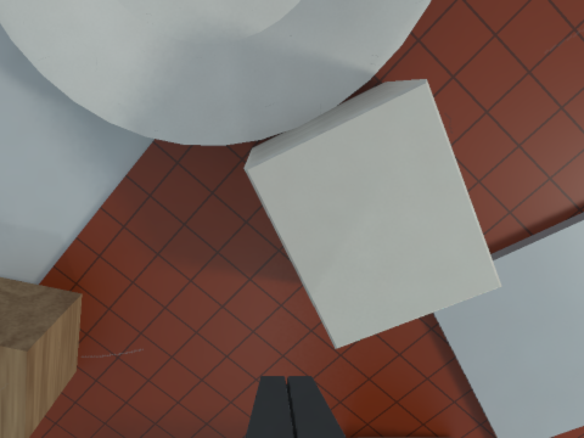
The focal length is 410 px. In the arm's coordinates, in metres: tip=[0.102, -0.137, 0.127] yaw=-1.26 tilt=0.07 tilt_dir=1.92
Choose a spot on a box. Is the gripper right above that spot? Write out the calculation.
Box: at (374, 212)
Spot straight below the gripper: (281, 276)
Error right in the picture ~ 0.024 m
Error up in the picture ~ 0.042 m
Picture right, in the arm's axes = (cos(yaw), sin(yaw)) = (cos(-1.26), sin(-1.26)) = (0.306, -0.952)
Picture up, in the arm's axes = (-sin(yaw), cos(yaw)) = (0.952, 0.306)
Move = error right * picture right + error up * picture up = 0.024 * (0.306, -0.952) + 0.042 * (0.952, 0.306) = (0.047, -0.010) m
Target = tip + move = (0.102, -0.137) + (0.047, -0.010) = (0.149, -0.147) m
Length of the move = sqrt(0.047**2 + (-0.010)**2) = 0.048 m
Lined up (within 0.02 m)? 0.048 >= 0.02, so no
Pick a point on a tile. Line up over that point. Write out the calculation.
Tile: at (555, 326)
Spot straight below the gripper: (281, 276)
Error right in the picture ~ 0.110 m
Error up in the picture ~ -0.015 m
Picture right, in the arm's axes = (cos(yaw), sin(yaw)) = (cos(-1.26), sin(-1.26)) = (0.306, -0.952)
Picture up, in the arm's axes = (-sin(yaw), cos(yaw)) = (0.952, 0.306)
Move = error right * picture right + error up * picture up = 0.110 * (0.306, -0.952) + (-0.015) * (0.952, 0.306) = (0.019, -0.109) m
Target = tip + move = (0.102, -0.137) + (0.019, -0.109) = (0.121, -0.246) m
Length of the move = sqrt(0.019**2 + (-0.109)**2) = 0.111 m
Lined up before the move (within 0.02 m)? 0.111 >= 0.02, so no
